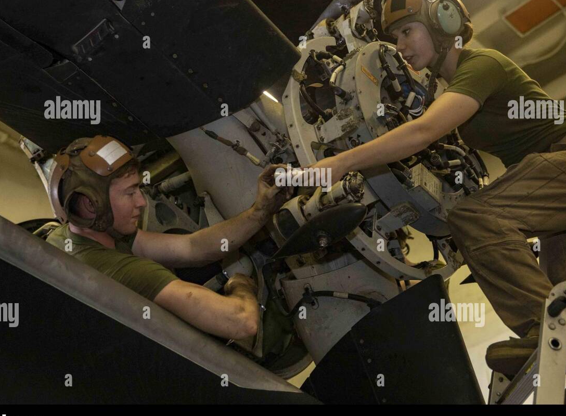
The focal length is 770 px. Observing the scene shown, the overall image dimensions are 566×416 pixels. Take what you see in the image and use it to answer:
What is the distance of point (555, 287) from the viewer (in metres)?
1.96

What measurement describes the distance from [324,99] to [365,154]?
61cm

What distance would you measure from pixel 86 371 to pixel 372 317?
1043 mm

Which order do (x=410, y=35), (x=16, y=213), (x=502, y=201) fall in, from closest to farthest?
(x=502, y=201) → (x=410, y=35) → (x=16, y=213)

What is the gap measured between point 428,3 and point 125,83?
1.13m

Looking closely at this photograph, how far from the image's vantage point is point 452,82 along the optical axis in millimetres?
2541

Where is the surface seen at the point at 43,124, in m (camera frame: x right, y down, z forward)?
(-0.91, -0.32, 2.93)

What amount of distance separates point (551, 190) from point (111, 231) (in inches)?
57.4

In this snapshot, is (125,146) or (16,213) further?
(16,213)

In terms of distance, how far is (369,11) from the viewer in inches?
119

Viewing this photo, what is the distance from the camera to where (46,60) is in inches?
104

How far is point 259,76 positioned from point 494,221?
96 centimetres

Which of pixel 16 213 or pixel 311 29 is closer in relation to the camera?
pixel 311 29

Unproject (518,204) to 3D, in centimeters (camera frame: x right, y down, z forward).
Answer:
(74, -1, 237)

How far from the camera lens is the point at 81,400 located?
1803 mm

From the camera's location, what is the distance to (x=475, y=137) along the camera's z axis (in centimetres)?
279

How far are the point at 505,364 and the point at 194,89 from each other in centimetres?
137

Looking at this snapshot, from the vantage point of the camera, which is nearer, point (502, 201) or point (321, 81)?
point (502, 201)

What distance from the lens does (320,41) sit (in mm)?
2967

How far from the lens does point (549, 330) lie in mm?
1889

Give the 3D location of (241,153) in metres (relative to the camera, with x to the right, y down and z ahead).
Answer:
(-0.15, -0.20, 2.75)

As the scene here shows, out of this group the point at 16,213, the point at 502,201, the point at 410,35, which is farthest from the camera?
the point at 16,213

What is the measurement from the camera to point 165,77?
262 centimetres
